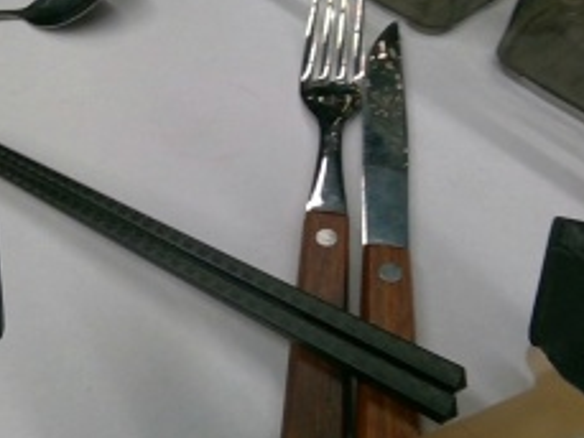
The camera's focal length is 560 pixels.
1. I need to know which of the point at x=11, y=395 and the point at x=564, y=92 is farther from the camera.
point at x=564, y=92
2. Estimate how far from the lens the knife at x=386, y=151 is. (Unit: centimetres) Digits only.
18.7
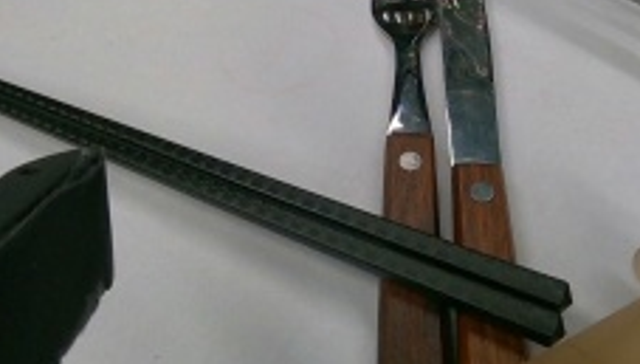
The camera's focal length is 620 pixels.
3. I need to know which of the point at x=469, y=266 and the point at x=382, y=108 is farther from the camera.
point at x=382, y=108
4. Estimate how far from the lens the point at x=630, y=272 is. (Unit: centimetres) Digits only.
14.5
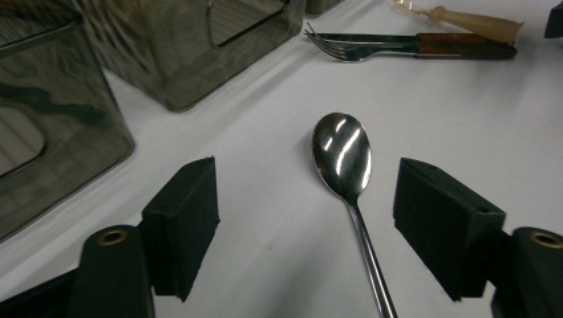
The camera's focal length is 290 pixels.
5. I need to know which of the pale utensil at x=469, y=21 and the shiny spoon bowl at x=343, y=154 is farther from the camera.
pale utensil
6. Estimate how far from the lens the point at x=404, y=182 is. (Unit: centimetres) Digits only.
9.1
